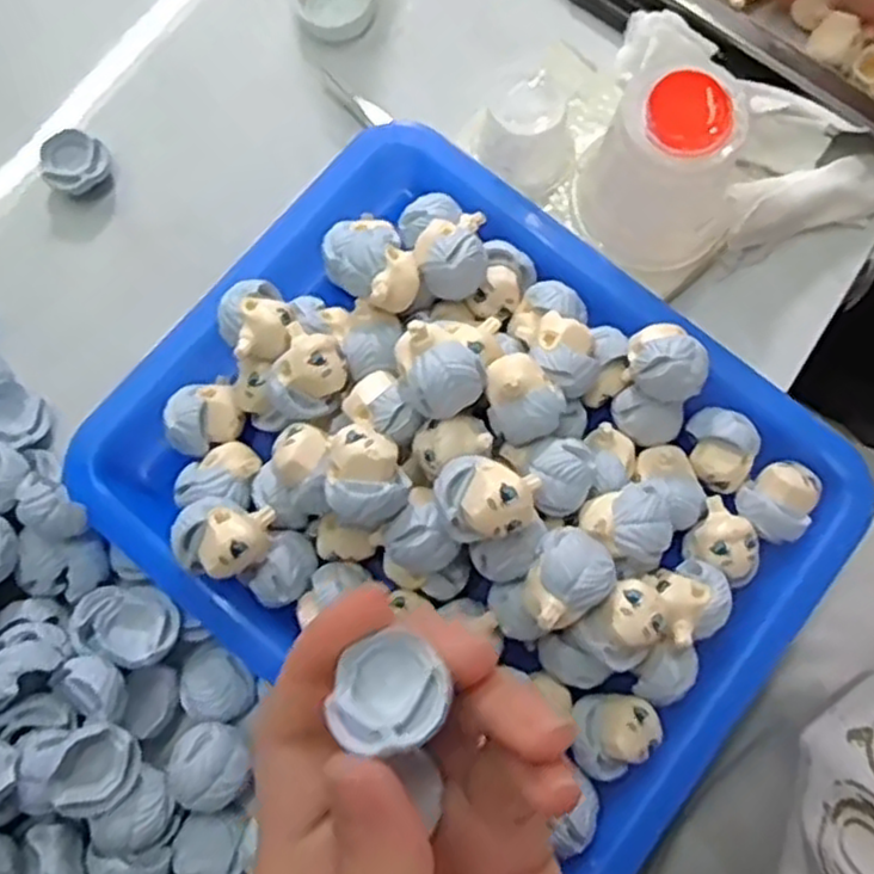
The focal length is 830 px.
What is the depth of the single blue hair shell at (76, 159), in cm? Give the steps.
Edge pixels: (38, 163), (113, 163)
Physical size ≈ 2.8 cm
Size in the image = 113 - 38 = 75 px
Depth = focal length × physical size / size in the image = 830 × 2.8 / 75 = 31.0 cm
